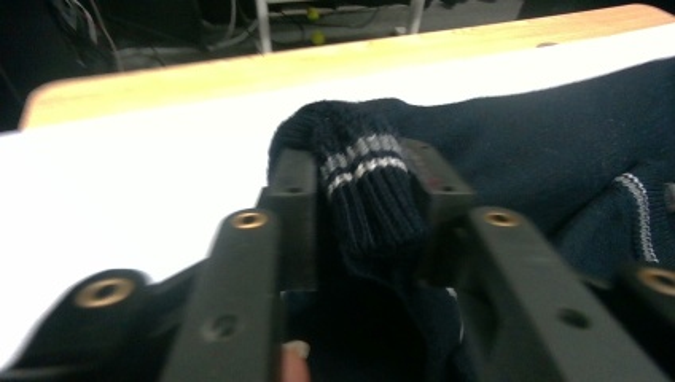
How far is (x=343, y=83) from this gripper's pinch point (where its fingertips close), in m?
0.226

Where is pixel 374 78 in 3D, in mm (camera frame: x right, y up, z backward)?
(35, 105, -322)

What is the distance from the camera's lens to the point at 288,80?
1.124 feet

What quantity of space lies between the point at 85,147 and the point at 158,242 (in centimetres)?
10.7

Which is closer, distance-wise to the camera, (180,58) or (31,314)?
(31,314)

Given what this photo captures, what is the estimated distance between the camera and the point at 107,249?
0.192 metres

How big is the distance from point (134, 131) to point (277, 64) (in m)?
0.165

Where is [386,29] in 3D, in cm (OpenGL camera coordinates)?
(26.0, 87.2, -185.4)

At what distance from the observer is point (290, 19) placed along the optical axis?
6.128ft

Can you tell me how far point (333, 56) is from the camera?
0.379m

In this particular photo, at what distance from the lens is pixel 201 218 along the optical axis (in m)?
0.208

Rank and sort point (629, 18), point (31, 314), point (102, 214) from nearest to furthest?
point (31, 314)
point (102, 214)
point (629, 18)

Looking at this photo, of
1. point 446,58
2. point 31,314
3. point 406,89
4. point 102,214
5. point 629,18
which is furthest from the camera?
point 629,18

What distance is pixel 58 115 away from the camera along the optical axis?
294 mm

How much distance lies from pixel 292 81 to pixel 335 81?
5.2 cm

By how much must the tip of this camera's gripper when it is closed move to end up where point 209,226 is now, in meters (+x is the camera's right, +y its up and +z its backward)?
(-0.081, -0.026, -0.097)

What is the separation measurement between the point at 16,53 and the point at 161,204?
1239 millimetres

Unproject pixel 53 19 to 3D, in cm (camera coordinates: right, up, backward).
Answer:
(-95.7, 57.8, -115.6)

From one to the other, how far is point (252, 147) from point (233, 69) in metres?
0.145

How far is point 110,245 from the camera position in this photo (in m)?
0.193

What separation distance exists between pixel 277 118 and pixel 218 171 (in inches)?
2.69

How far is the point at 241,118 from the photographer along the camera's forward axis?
0.893ft

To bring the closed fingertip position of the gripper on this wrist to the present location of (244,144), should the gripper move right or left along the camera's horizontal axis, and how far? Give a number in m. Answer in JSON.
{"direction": "left", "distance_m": 0.073}

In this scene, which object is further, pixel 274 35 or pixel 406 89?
pixel 274 35

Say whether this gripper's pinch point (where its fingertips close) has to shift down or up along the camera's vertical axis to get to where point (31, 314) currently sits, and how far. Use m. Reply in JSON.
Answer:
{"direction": "down", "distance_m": 0.065}

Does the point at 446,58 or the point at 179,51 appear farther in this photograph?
the point at 179,51

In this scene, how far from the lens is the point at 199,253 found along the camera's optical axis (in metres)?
0.193
